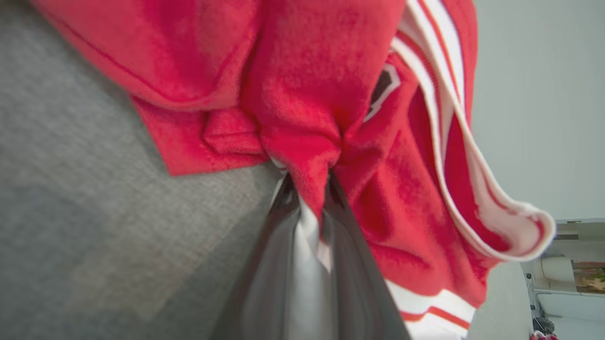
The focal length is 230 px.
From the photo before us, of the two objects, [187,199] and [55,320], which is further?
[187,199]

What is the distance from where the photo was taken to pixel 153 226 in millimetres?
65

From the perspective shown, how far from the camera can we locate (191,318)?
6.7 cm

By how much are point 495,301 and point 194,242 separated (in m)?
0.313

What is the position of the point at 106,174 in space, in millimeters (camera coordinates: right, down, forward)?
(-53, 3, 60)

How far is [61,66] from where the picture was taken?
0.056 meters

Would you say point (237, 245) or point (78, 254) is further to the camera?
point (237, 245)

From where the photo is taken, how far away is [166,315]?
0.205 ft

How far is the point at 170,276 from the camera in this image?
0.065 meters

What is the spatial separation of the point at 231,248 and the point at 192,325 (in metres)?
0.024

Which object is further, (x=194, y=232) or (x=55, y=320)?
(x=194, y=232)

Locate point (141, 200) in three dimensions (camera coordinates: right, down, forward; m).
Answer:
(-0.046, 0.011, 0.064)

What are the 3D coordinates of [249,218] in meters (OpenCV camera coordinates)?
(-0.020, 0.020, 0.084)

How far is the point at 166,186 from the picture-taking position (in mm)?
69

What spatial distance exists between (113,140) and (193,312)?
55mm

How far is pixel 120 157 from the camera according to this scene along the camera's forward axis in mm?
63

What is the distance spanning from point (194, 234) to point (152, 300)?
20mm

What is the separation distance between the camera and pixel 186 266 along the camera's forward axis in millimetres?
68

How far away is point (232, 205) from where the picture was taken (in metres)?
0.081

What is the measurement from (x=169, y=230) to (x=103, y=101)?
4.1 centimetres
